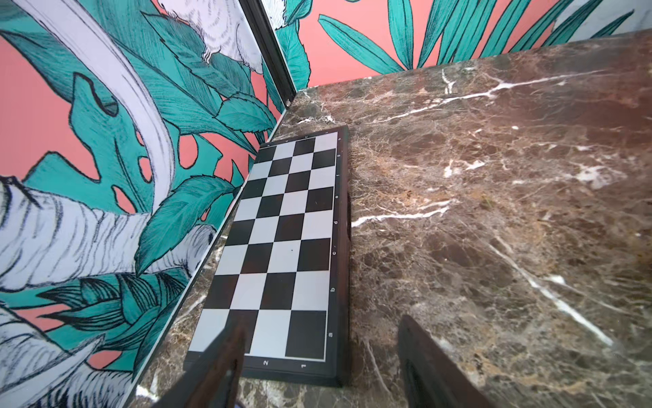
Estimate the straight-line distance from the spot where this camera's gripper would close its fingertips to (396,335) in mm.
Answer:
123

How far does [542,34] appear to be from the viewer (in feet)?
1.193

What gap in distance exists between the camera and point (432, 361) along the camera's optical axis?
2.71 inches

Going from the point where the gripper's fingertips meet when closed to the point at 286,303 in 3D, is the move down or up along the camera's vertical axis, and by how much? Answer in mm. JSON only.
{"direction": "down", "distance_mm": 36}

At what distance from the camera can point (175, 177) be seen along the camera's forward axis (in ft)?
1.037

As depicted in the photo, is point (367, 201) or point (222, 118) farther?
point (222, 118)

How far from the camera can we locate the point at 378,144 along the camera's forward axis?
328mm

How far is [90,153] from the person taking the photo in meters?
0.232

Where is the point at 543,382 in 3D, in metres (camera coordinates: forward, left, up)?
(0.148, -0.145, -0.112)

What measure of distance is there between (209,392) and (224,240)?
0.831 feet

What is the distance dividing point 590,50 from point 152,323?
678mm

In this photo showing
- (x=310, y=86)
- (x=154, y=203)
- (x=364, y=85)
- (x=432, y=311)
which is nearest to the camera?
(x=432, y=311)

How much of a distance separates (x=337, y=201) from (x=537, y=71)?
0.335 m

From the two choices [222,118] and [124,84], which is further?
[222,118]

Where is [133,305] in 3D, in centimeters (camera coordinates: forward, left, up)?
(27.5, 22.5, -12.2)

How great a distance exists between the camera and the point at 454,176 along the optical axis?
0.846 ft

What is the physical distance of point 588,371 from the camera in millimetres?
145

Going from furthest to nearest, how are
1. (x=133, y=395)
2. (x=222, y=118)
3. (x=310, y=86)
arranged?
1. (x=310, y=86)
2. (x=222, y=118)
3. (x=133, y=395)

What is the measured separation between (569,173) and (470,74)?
0.681 feet

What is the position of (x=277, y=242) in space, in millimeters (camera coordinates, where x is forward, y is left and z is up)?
(242, 45, -44)

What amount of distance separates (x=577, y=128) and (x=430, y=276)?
230 millimetres

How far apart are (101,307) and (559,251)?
1.453 feet

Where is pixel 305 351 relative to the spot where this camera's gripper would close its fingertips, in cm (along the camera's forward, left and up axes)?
(7.8, 1.2, -5.8)

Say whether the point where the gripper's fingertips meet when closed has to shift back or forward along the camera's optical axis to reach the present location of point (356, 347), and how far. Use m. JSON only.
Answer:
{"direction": "forward", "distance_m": 0.094}

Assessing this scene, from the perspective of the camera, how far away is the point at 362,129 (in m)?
0.358

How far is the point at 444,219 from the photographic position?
0.232 metres

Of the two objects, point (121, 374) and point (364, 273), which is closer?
point (364, 273)
